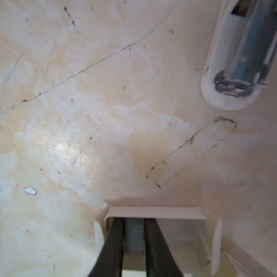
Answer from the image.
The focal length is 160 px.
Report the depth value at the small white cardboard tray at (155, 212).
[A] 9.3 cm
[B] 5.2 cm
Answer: A
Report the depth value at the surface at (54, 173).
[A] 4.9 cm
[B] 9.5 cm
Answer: B
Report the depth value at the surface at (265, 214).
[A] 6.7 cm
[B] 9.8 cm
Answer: B
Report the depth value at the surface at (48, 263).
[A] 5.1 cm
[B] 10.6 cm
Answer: B
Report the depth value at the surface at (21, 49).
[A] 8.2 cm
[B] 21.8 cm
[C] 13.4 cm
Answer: A
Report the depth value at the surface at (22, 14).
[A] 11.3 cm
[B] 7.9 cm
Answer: B
